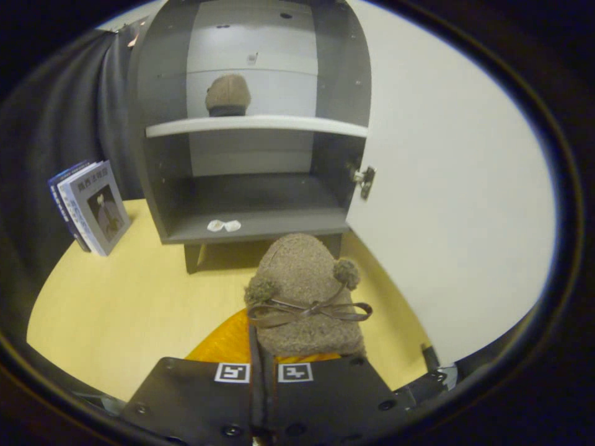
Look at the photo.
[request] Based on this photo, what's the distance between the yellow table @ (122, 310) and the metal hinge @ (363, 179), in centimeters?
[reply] 53.9cm.
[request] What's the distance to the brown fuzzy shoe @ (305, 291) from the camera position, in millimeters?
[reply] 124mm.
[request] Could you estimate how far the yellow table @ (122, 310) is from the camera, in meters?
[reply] 0.253m.
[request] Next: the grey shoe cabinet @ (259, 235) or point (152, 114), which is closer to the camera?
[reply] Point (152, 114).
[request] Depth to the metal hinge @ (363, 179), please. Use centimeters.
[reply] 32.4cm.
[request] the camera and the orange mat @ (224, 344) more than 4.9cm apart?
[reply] Yes.
